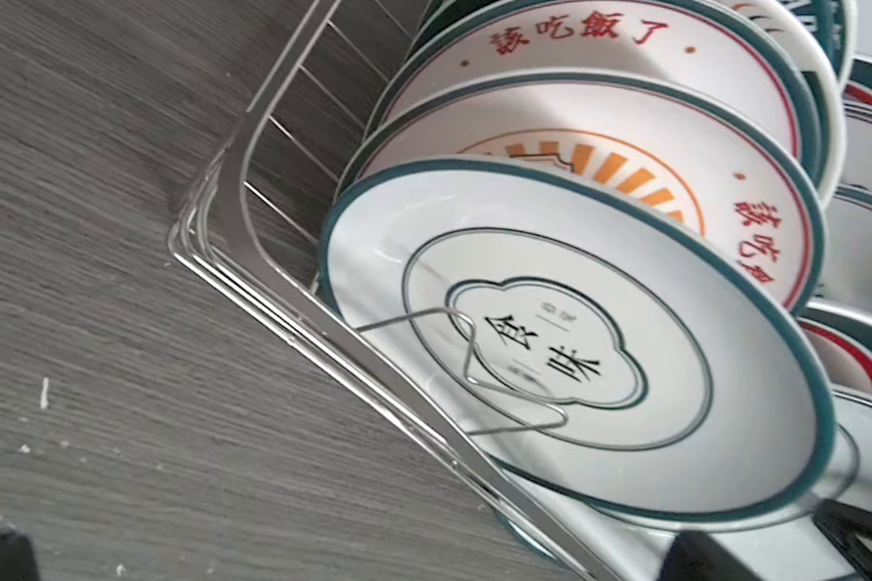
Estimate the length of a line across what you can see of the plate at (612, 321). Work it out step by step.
True span: about 18.0 cm
Edge pixels: (390, 170), (778, 504)
Apparent span = sqrt((778 - 390)^2 + (504 - 170)^2) = 512 px
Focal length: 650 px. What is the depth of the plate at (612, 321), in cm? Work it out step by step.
Distance = focal length * true span / apparent span = 650 * 18.0 / 512 = 22.9 cm
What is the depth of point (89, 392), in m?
0.244
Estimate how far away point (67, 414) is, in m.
0.239
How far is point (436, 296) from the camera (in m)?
0.246
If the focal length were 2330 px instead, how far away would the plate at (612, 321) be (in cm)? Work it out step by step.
Distance = focal length * true span / apparent span = 2330 * 18.0 / 512 = 81.9 cm
